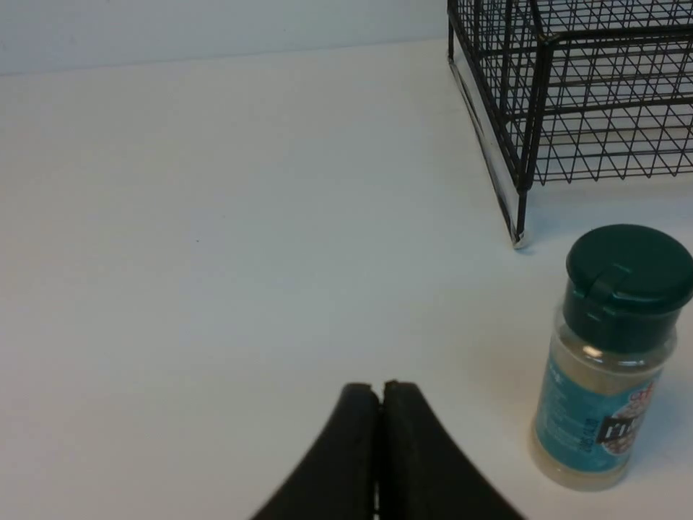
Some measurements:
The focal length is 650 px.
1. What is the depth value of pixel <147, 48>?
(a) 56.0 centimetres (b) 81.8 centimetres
(a) 56.0 centimetres
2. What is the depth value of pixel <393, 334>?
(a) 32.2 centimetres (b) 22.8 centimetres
(a) 32.2 centimetres
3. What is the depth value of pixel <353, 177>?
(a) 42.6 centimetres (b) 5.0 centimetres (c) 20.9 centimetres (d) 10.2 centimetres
(a) 42.6 centimetres
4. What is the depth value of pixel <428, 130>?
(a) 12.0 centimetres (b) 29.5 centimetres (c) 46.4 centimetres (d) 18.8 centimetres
(c) 46.4 centimetres
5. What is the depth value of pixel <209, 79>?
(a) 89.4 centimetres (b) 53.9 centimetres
(b) 53.9 centimetres
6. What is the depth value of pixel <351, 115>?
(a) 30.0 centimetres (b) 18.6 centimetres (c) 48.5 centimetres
(c) 48.5 centimetres
